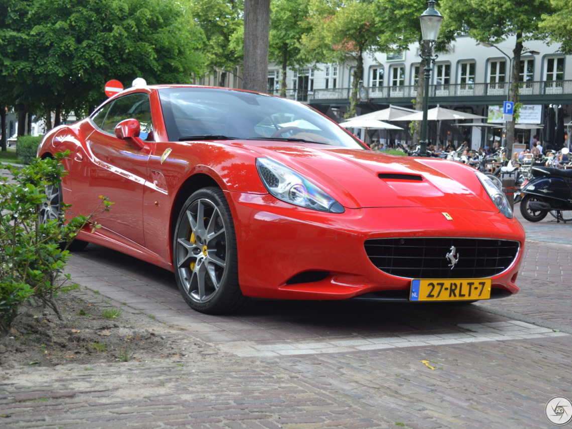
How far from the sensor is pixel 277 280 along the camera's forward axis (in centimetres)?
428

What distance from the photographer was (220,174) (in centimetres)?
460

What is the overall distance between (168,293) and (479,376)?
245cm

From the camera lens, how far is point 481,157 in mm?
28942

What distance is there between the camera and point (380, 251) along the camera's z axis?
13.8 ft

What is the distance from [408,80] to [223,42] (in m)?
14.2

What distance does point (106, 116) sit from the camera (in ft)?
21.0

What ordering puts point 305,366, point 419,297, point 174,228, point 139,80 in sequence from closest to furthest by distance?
point 305,366, point 419,297, point 174,228, point 139,80

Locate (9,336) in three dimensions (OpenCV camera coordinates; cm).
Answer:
(-136, 60, 381)

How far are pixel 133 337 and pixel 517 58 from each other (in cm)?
3598

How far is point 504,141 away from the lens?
4068 cm

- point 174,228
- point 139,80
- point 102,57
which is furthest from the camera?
point 102,57

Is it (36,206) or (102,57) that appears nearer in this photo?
(36,206)

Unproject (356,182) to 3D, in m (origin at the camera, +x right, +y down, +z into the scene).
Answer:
(0.41, -0.19, 4.43)

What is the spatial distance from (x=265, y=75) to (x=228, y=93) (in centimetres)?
624

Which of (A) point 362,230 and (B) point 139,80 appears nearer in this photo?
(A) point 362,230

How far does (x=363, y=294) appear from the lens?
13.9 ft

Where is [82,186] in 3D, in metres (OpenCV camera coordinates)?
(-1.64, -0.23, 6.22)

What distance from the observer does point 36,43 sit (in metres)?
28.7

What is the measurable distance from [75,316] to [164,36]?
1082 inches

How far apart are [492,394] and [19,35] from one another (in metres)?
28.0

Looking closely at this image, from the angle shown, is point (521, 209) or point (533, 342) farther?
point (521, 209)

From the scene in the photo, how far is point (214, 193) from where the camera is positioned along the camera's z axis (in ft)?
15.1
